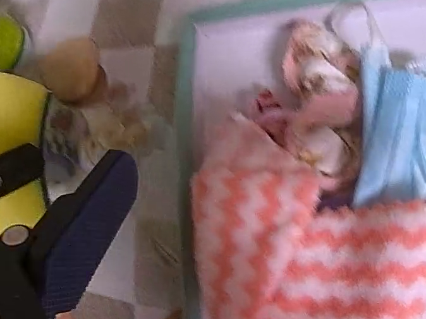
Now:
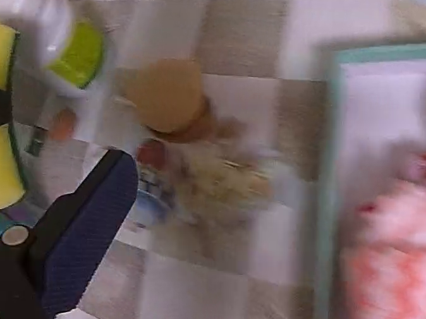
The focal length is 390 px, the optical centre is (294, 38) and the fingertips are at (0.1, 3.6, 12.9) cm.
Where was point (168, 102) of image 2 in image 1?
[73, 76]
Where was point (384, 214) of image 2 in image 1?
[219, 142]
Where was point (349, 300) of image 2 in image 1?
[192, 217]
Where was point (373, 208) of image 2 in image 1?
[212, 139]
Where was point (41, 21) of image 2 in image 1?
out of view
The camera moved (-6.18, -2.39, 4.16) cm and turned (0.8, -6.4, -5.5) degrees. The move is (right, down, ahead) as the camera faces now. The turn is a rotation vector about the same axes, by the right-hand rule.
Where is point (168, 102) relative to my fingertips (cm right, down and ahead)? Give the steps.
In image 1: (73, 76)
Lens distortion: too large to triangulate
Depth by eye: about 23.7 cm
Right of the camera: about -8.0 cm
Down from the camera: about 4.1 cm
Offset = (right, down, depth) - fingertips = (-8.0, 4.1, 23.7) - (0.1, 3.6, 12.9) = (-8.1, 0.5, 10.8) cm
Between the fingers? no
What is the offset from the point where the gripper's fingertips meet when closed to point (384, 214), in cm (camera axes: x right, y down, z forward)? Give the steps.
In image 1: (219, 142)
Lens distortion: too large to triangulate
Depth by eye: about 15.7 cm
Right of the camera: about 4.0 cm
Down from the camera: about 7.8 cm
Offset = (right, down, depth) - fingertips = (4.0, 7.8, 15.7) - (0.1, 3.6, 12.9) = (3.9, 4.2, 2.8) cm
Between the fingers? no
